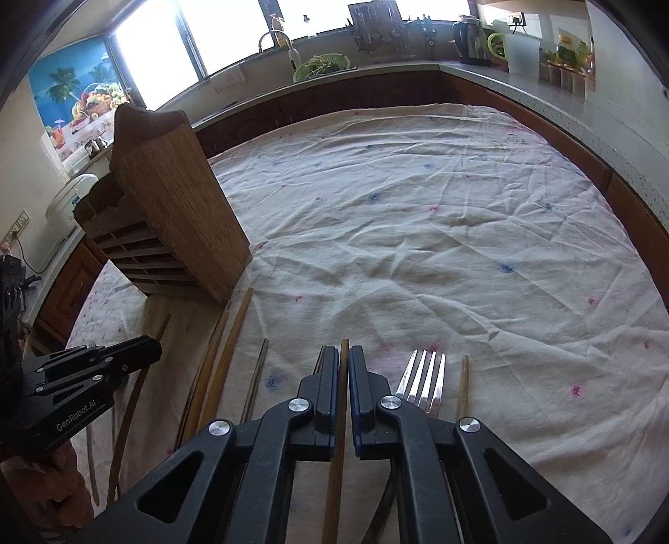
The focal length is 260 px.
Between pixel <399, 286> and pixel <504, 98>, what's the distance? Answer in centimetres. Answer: 59.1
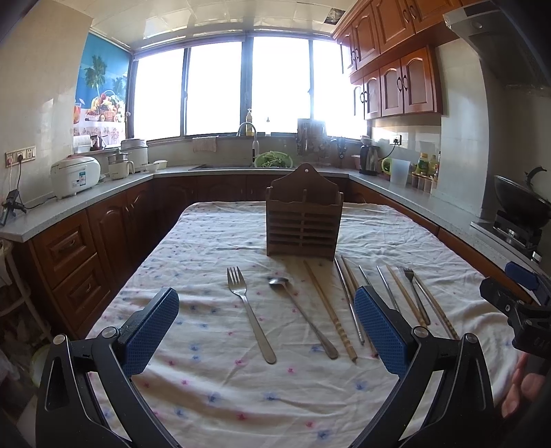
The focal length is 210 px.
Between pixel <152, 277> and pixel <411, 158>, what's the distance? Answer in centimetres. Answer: 178.4
